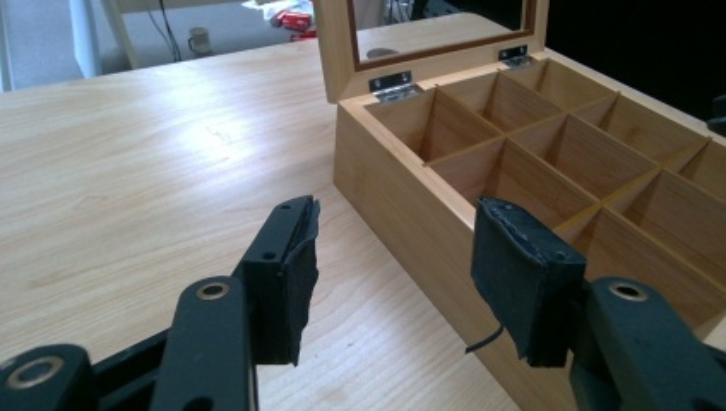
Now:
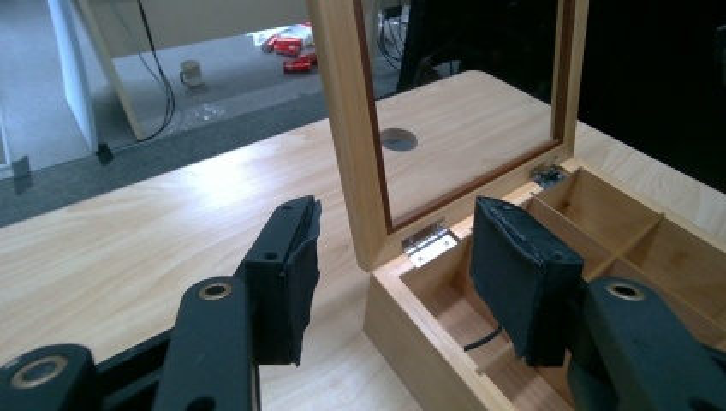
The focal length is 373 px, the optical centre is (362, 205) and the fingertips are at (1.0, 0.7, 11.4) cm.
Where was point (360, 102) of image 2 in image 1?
out of view
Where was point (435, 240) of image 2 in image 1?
[402, 90]
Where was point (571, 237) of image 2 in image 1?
[530, 103]
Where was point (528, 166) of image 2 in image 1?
[497, 47]
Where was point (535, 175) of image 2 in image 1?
[503, 58]
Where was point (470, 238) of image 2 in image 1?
[435, 95]
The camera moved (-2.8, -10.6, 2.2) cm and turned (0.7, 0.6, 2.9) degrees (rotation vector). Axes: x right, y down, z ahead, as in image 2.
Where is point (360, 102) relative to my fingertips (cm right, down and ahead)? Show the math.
In image 1: out of view, so can't triangulate
Depth ≈ 19.0 cm
Right of the camera = (x - centre x) * depth / focal length = (360 - 362) * 19.0 / 373 = -0.1 cm
Down from the camera = (y - centre y) * depth / focal length = (102 - 205) * 19.0 / 373 = -5.2 cm
From the fingertips = (right, down, depth) - fingertips = (-0.1, -5.2, 19.0) - (1.0, 0.7, 11.4) = (-1.1, -5.9, 7.6) cm
Between the fingers? no
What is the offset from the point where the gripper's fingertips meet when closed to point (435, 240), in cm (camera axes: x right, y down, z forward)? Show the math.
In image 1: (402, 90)
Lens distortion: small
Without the rotation = (402, 90) rotated by (-0.7, -0.6, -2.9) degrees = (392, 93)
Parallax in y = 93 - 240 = -147 px
Pixels from centre = 93 - 205 = -112 px
Depth = (focal length * move down - pixels from centre * move ahead) / parallax = (373 * (-10.6) - (-112) * 2.2) / (-147) = (-3953.8 - (-246.4)) / (-147) = -3707.4 / (-147) = 25.2 cm
Right of the camera = (x - centre x) * depth / focal length = (435 - 362) * 25.2 / 373 = 4.9 cm
Down from the camera = (y - centre y) * depth / focal length = (240 - 205) * 25.2 / 373 = 2.4 cm
From the fingertips = (right, down, depth) - fingertips = (4.9, 2.4, 25.2) - (1.0, 0.7, 11.4) = (3.9, 1.7, 13.8) cm
Between the fingers? no
